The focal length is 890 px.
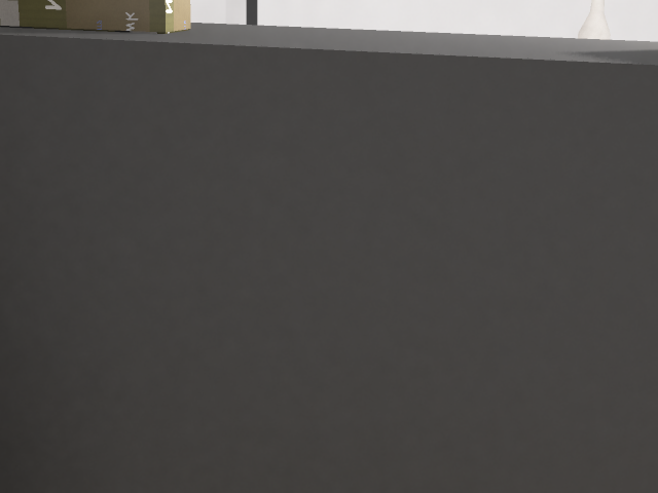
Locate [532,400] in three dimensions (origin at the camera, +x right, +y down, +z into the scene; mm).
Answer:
(87, 66, 382)

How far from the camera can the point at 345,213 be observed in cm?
37.6

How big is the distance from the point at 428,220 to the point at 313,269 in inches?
2.17

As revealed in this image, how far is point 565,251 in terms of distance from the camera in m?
0.36

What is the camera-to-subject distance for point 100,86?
0.38 metres

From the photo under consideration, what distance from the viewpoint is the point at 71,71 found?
383mm

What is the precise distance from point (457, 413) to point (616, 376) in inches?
2.71

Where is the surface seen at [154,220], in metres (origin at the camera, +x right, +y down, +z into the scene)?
(-0.078, -0.012, 0.395)

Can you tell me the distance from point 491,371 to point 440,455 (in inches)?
1.88

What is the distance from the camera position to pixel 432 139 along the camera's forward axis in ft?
1.18

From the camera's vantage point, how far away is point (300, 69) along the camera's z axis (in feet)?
1.19

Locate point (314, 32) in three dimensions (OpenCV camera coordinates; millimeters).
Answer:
(-8, -114, 471)

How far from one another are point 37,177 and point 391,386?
0.19 metres

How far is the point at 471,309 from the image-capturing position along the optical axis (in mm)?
376

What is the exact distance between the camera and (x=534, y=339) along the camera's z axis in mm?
374

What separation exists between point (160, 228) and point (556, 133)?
0.17 metres

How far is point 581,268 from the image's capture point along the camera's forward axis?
36.2cm
